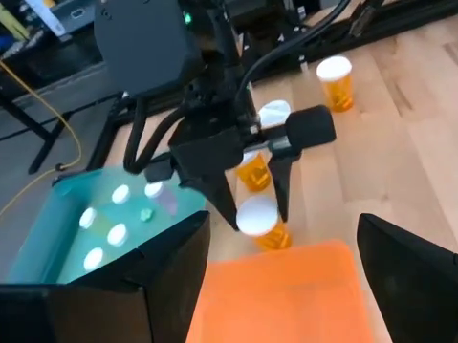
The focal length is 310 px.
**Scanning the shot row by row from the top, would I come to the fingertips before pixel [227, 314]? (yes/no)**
Yes.

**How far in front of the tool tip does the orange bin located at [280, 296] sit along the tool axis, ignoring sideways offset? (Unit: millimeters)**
Still 171mm.

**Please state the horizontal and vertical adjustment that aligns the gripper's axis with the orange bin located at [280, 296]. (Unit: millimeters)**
It's 14mm to the right and 180mm down in the gripper's frame.

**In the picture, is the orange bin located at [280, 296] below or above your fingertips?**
The orange bin located at [280, 296] appears below the fingertips in the picture.

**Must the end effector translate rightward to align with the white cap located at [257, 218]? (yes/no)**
No

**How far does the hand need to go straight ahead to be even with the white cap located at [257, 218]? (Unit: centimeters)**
Approx. 18.0cm.

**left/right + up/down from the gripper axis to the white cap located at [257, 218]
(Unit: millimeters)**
To center the white cap located at [257, 218] on the tool axis, the gripper moves 10mm to the left and 91mm down.

